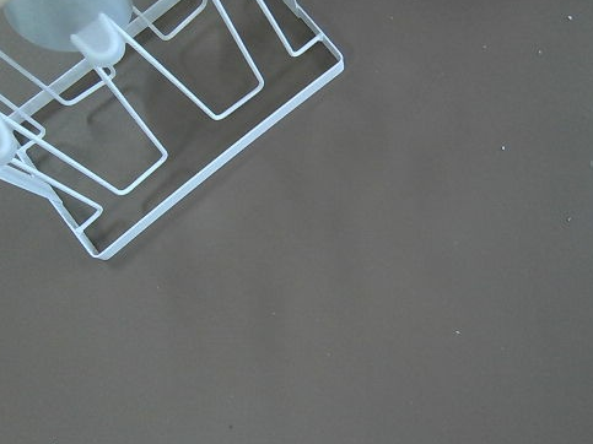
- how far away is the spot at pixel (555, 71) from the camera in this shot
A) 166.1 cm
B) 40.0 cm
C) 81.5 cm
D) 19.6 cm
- B)
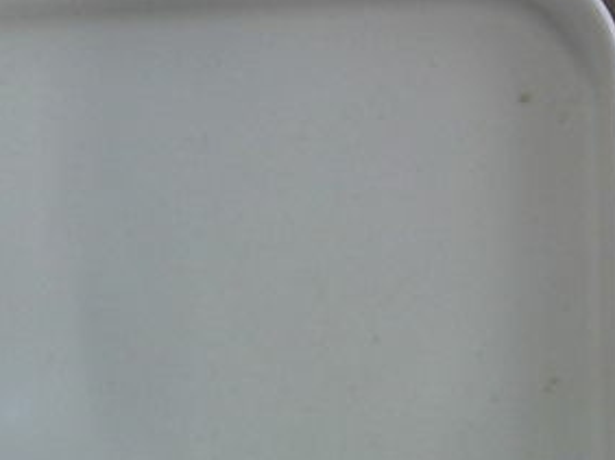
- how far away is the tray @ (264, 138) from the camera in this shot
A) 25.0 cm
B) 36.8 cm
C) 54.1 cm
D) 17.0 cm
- A)
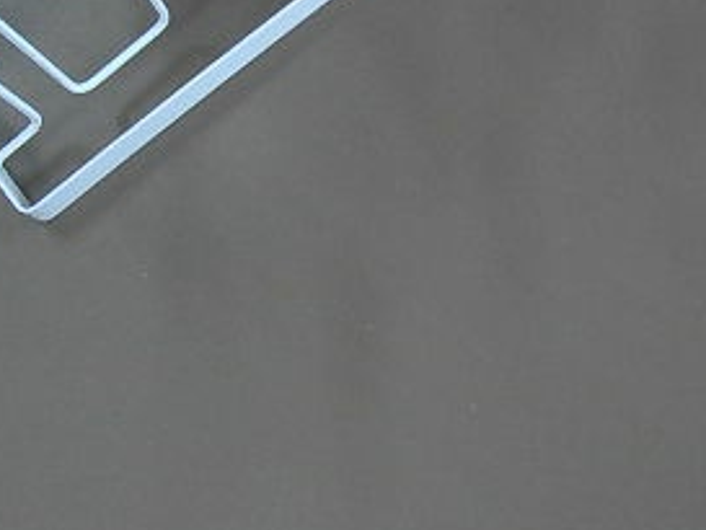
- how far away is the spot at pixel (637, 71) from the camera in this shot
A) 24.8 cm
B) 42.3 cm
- B)
